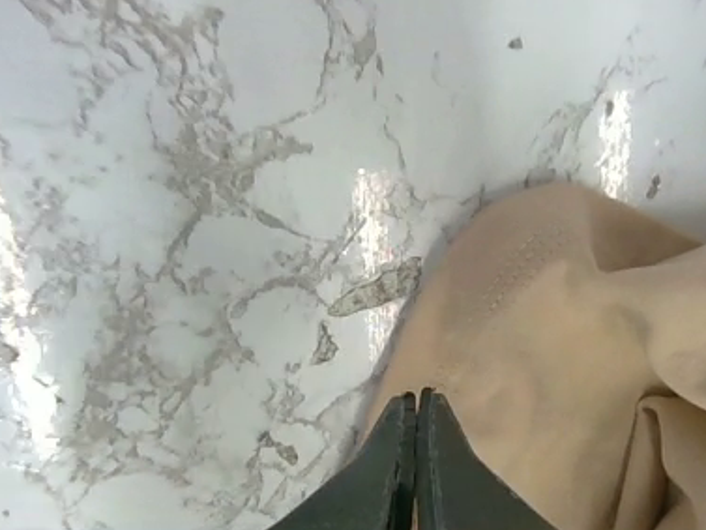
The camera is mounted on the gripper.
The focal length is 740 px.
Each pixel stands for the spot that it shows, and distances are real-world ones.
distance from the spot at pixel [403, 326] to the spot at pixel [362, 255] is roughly 23 mm
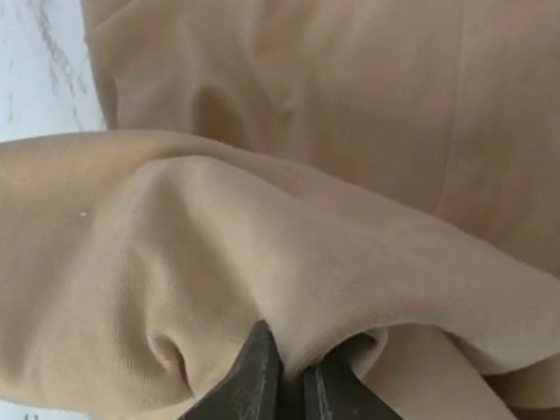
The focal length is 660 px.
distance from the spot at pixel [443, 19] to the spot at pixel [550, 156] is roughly 59 mm
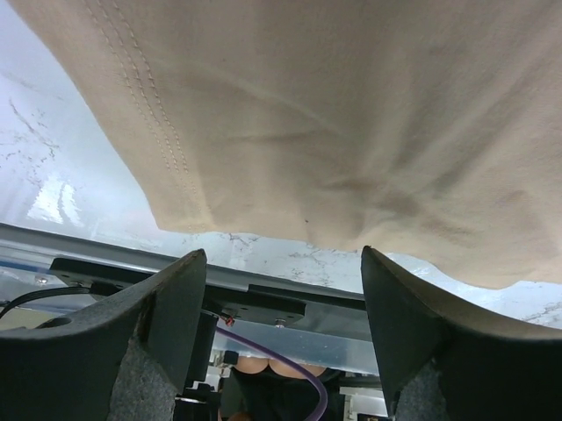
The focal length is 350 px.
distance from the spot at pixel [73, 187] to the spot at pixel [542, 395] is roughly 171 mm
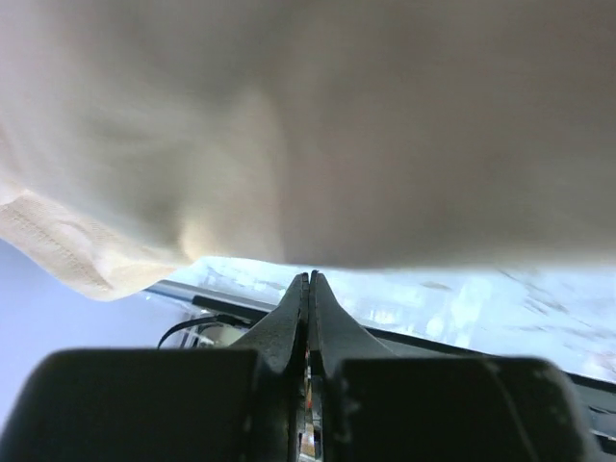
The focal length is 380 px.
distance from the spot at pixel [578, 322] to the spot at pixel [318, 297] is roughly 95 mm
